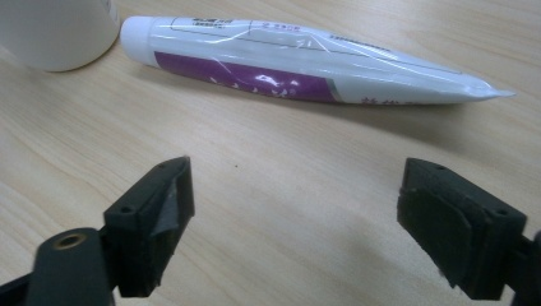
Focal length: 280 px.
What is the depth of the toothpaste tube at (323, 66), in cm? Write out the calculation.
Real size ≈ 20.3 cm
Opposite edges: (120, 35), (511, 95)
Apparent size = sqrt((511 - 120)^2 + (95 - 35)^2) = 396 px
Depth = focal length * real size / apparent size = 280 * 20.3 / 396 = 14.4 cm
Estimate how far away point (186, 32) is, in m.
0.15
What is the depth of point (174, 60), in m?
0.15
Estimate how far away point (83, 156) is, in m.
0.15
